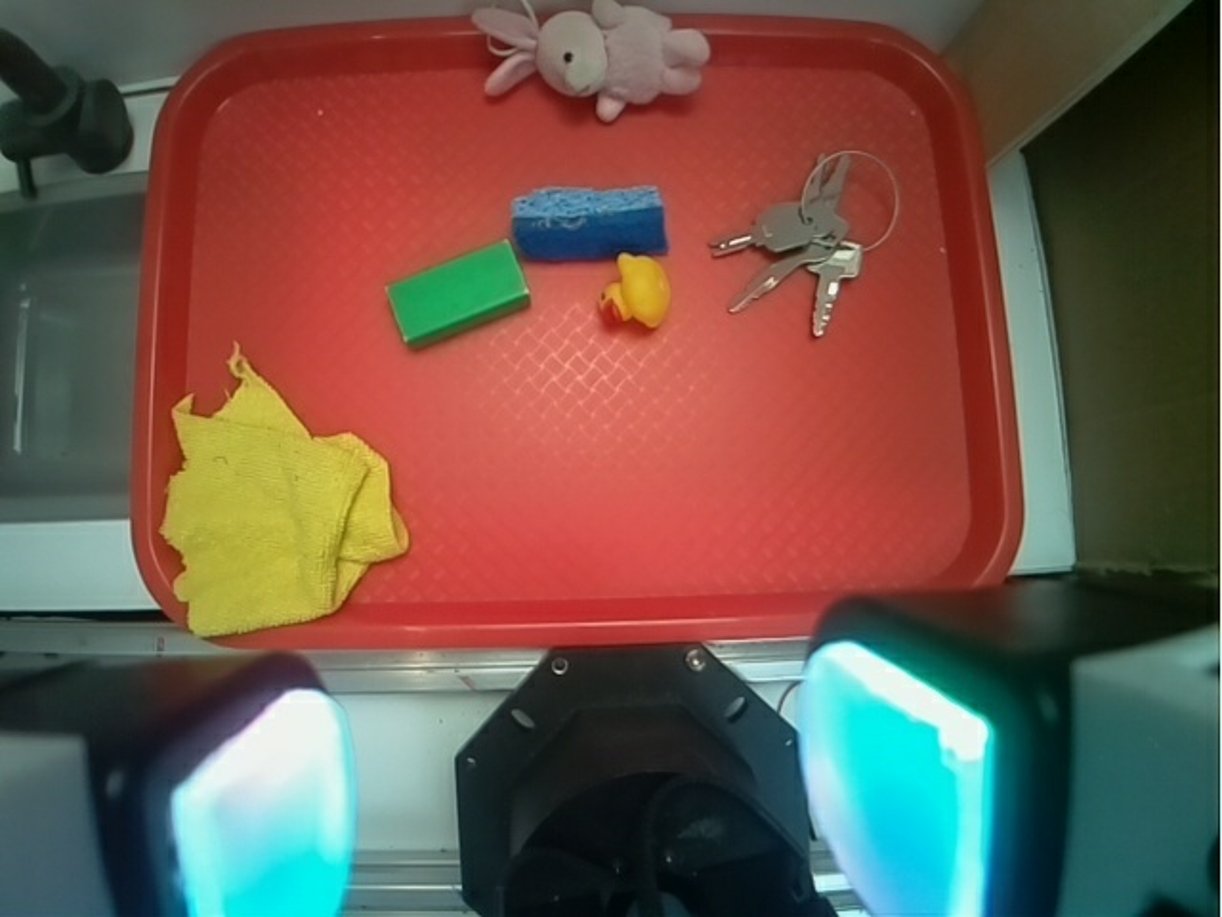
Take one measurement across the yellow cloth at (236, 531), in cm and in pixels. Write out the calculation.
Actual span ~ 9.9 cm
Edges: (174, 594), (332, 436)
Apparent span = sqrt((332 - 174)**2 + (594 - 436)**2) = 223 px
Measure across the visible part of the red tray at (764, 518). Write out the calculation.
Actual span ~ 40.3 cm
Edges: (139, 337), (1004, 325)
Apparent span = sqrt((1004 - 139)**2 + (337 - 325)**2) = 865 px
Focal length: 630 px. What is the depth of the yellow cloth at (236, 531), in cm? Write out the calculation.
Distance from the camera = focal length * actual span / apparent span = 630 * 9.9 / 223 = 28.0 cm
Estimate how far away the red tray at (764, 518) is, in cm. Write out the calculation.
Distance from the camera = focal length * actual span / apparent span = 630 * 40.3 / 865 = 29.4 cm
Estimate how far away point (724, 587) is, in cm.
28.5
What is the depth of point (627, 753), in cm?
21.7
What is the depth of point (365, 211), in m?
0.296
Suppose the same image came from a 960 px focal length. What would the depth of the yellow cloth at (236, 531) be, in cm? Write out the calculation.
Distance from the camera = focal length * actual span / apparent span = 960 * 9.9 / 223 = 42.6 cm
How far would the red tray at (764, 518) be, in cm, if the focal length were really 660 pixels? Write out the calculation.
Distance from the camera = focal length * actual span / apparent span = 660 * 40.3 / 865 = 30.7 cm
